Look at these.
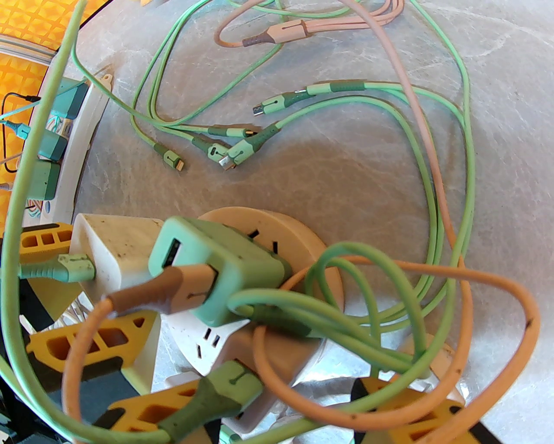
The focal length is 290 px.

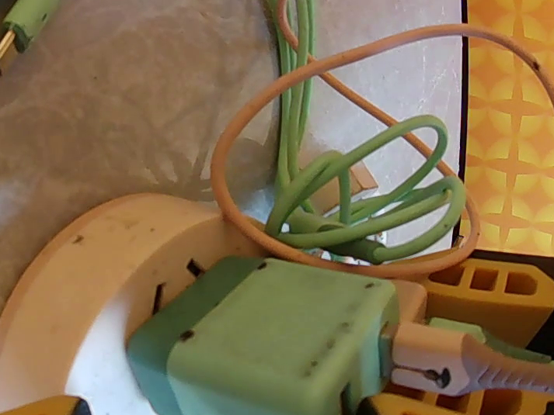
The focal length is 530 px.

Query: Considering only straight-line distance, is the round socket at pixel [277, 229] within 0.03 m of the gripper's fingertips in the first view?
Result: no
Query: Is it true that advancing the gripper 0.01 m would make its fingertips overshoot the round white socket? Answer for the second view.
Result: no
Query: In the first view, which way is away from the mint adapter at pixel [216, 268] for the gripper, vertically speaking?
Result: down
